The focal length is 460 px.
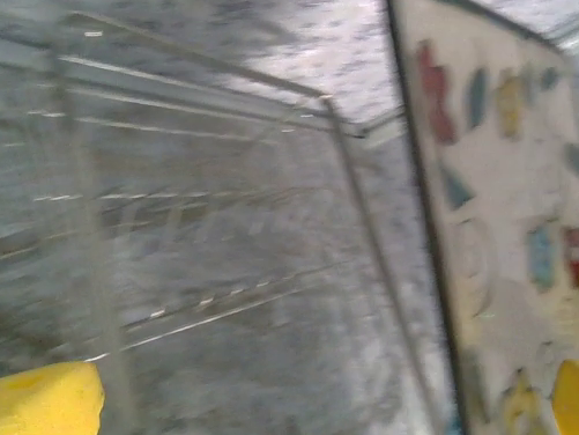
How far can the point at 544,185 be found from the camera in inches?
9.08

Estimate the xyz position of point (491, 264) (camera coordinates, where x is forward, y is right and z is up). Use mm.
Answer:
(182, 84, -19)

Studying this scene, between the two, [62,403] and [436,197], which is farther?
[436,197]

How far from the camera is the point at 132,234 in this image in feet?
1.244

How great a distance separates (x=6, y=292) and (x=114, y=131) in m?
0.162

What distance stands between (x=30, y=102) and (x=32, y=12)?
0.068m

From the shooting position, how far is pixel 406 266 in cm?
78.0

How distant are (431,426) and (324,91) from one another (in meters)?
0.521

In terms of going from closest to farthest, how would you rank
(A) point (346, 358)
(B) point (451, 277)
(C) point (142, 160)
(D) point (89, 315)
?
(B) point (451, 277) < (D) point (89, 315) < (C) point (142, 160) < (A) point (346, 358)

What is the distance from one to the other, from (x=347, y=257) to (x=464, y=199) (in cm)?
46.6

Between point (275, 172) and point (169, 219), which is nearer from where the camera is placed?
point (169, 219)

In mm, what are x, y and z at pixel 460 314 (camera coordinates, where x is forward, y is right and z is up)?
(160, 62, -35)

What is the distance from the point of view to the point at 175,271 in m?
0.399

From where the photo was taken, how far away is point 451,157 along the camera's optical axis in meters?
0.169

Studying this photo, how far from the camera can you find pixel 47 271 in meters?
0.318

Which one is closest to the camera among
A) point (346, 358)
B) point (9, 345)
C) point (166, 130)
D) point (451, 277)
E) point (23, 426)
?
point (23, 426)

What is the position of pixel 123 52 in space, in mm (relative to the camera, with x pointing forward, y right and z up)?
(417, -150, 149)

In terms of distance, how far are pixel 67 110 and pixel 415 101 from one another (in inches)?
12.17

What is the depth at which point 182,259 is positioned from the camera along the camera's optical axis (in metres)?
0.410

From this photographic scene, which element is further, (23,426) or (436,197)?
(436,197)

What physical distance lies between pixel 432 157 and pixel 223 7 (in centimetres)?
31.6

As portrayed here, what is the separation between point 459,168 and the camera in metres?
0.173

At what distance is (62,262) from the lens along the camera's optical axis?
1.075 feet
